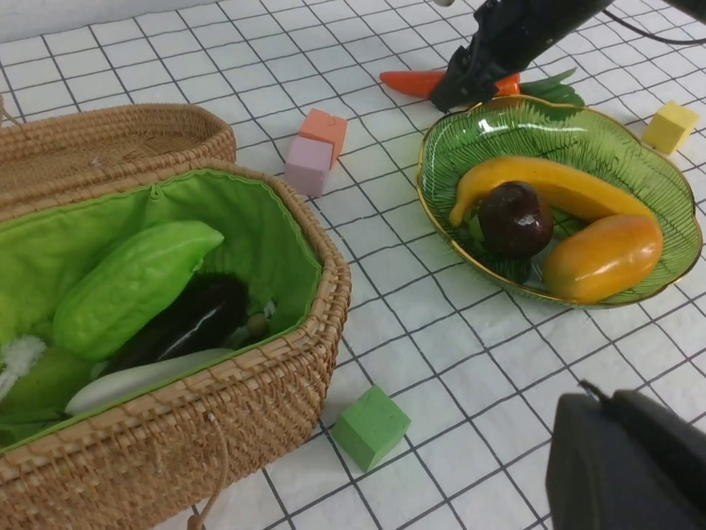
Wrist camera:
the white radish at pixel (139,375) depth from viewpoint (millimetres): 385
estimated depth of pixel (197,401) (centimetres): 33.3
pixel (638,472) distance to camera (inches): 3.6
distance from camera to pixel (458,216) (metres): 0.576
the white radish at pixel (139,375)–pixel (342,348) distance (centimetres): 17.0
